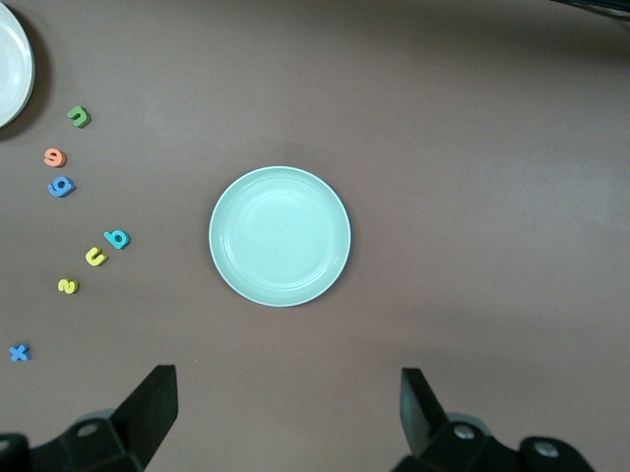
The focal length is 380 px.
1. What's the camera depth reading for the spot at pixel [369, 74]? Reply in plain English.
Looks like 53 cm.
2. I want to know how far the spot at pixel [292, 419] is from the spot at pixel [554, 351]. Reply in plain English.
About 41 cm, straight-line.
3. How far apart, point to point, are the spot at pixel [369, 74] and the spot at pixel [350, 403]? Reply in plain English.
Best guess: 49 cm.
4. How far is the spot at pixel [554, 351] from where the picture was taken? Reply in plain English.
Close to 57 cm.
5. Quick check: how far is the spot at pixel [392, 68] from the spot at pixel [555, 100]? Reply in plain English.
Approximately 23 cm.
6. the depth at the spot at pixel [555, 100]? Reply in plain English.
About 53 cm.
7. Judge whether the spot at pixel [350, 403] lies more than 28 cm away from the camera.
yes
